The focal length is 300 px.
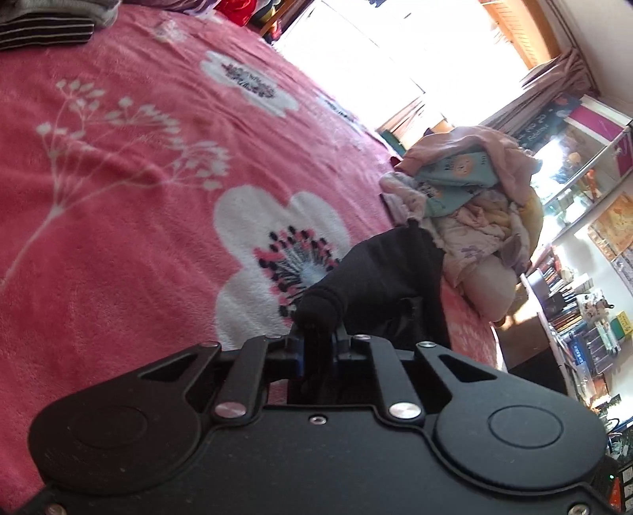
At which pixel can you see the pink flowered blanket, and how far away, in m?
(138, 197), 0.180 m

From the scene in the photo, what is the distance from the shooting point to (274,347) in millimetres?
99

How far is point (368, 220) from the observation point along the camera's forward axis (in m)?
0.43

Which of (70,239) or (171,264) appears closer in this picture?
(70,239)

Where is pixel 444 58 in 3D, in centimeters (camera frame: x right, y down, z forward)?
(147.9, -232.6, 267.9)

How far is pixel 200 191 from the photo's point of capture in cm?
22.9

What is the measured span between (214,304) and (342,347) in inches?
4.29

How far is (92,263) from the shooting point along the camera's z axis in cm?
13.3

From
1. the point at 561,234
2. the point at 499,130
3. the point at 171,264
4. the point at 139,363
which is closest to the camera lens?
the point at 139,363

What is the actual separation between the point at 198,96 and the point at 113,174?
19.3 cm

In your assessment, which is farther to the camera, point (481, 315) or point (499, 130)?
point (499, 130)

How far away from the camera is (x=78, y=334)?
0.11m

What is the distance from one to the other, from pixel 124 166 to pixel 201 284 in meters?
0.11

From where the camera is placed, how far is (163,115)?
242mm

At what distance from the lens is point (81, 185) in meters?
0.15

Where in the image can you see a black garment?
(379, 277)

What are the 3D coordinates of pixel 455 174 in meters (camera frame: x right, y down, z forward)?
(0.308, -0.183, 0.597)

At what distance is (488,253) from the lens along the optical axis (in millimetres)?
540
